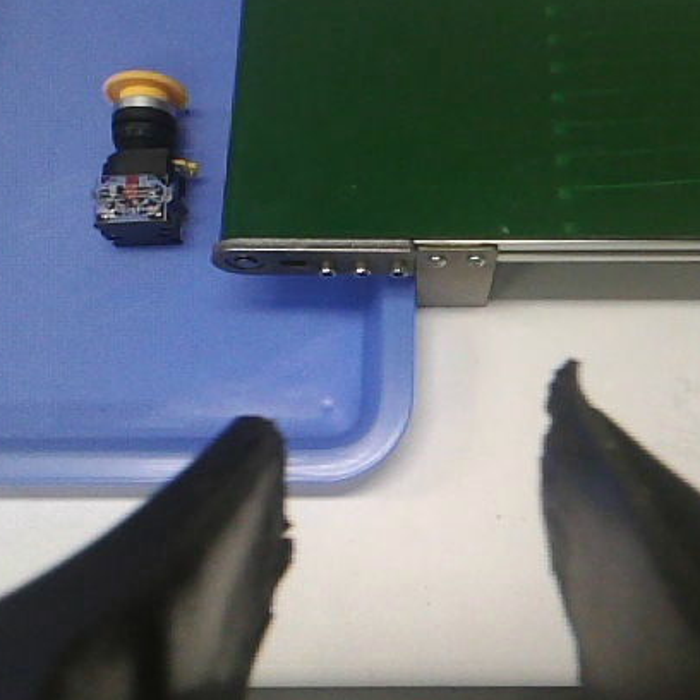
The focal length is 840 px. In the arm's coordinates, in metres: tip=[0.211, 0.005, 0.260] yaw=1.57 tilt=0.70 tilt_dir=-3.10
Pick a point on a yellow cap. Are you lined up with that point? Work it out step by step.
Yellow cap: at (129, 84)
Going straight down, the gripper lands at: (409, 559)
Gap right in the image ≈ -0.138 m
Gap up in the image ≈ 0.211 m
Image right, in the arm's axes = (cos(yaw), sin(yaw)) = (cos(1.57), sin(1.57)) = (0.001, 1.000)
Image up, in the arm's axes = (-sin(yaw), cos(yaw)) = (-1.000, 0.001)
Move = gap right × image right + gap up × image up = -0.138 × (0.001, 1.000) + 0.211 × (-1.000, 0.001) = (-0.211, -0.138) m
Target = tip + move = (0.211, 0.005) + (-0.211, -0.138) = (0.000, -0.133) m
Distance to move = √((-0.211)² + (-0.138)²) = 0.252 m
Lined up (within 0.02 m)? 0.252 ≥ 0.02, so no
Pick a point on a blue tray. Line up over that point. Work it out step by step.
Blue tray: at (42, 356)
Going straight down, the gripper lands at: (409, 559)
Gap right in the image ≈ -0.168 m
Gap up in the image ≈ 0.084 m
Image right, in the arm's axes = (cos(yaw), sin(yaw)) = (cos(1.57), sin(1.57)) = (0.001, 1.000)
Image up, in the arm's axes = (-sin(yaw), cos(yaw)) = (-1.000, 0.001)
Move = gap right × image right + gap up × image up = -0.168 × (0.001, 1.000) + 0.084 × (-1.000, 0.001) = (-0.084, -0.168) m
Target = tip + move = (0.211, 0.005) + (-0.084, -0.168) = (0.127, -0.163) m
Distance to move = √((-0.084)² + (-0.168)²) = 0.188 m
Already lined up (within 0.02 m)? 0.188 ≥ 0.02, so no
